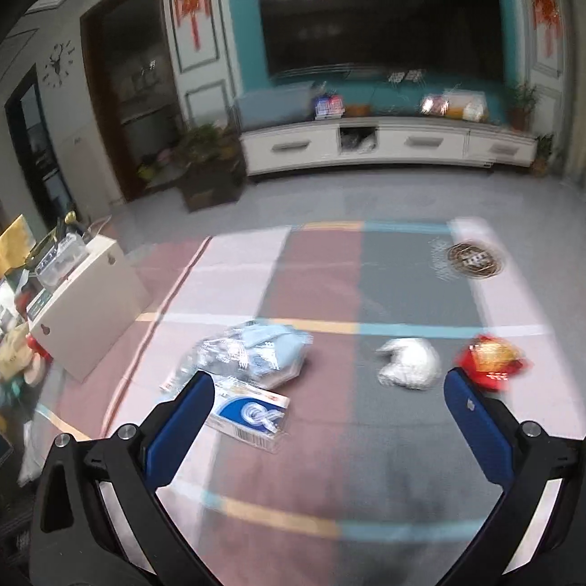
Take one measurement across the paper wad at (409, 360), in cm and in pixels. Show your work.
Actual size ≈ 4.8 cm
Edges: (409, 337), (409, 389)
Size in pixels = 389 - 337 = 52 px
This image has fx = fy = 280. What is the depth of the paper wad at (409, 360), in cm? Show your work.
Depth = focal length × actual size / size in pixels = 280 × 4.8 / 52 = 25.8 cm
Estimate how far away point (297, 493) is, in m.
0.185
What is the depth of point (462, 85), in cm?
140.5
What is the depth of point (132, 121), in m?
2.035
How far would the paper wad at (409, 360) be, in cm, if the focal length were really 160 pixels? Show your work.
Depth = focal length × actual size / size in pixels = 160 × 4.8 / 52 = 14.8 cm
